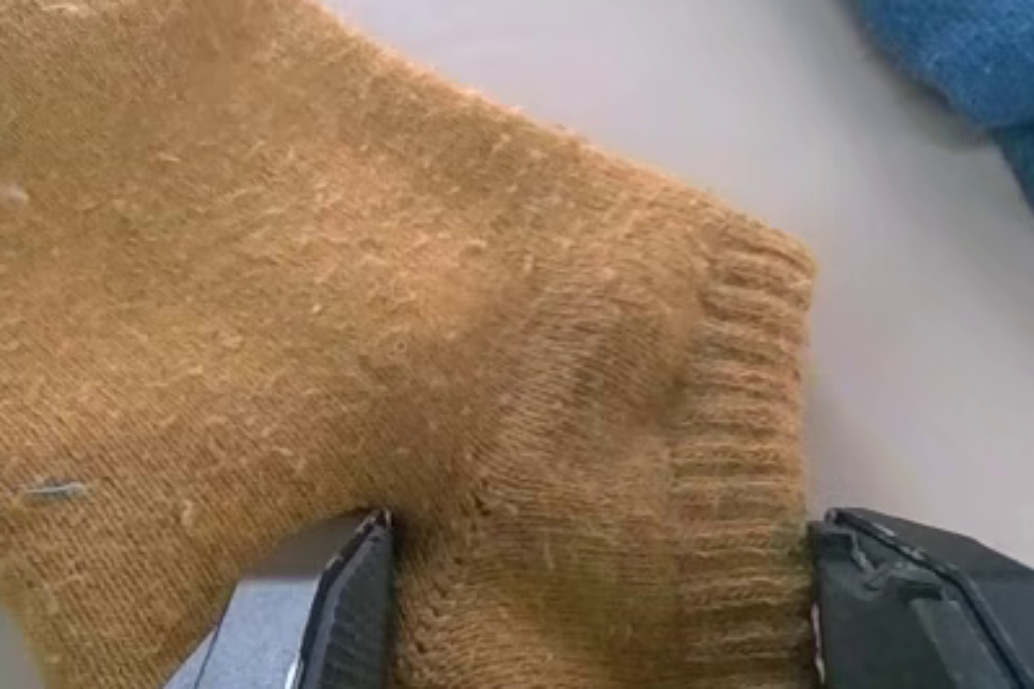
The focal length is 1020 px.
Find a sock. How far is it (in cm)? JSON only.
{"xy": [177, 281], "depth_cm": 10.9}
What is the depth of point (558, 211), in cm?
11.2
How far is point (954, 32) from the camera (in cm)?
13.4
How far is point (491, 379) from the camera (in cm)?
10.2
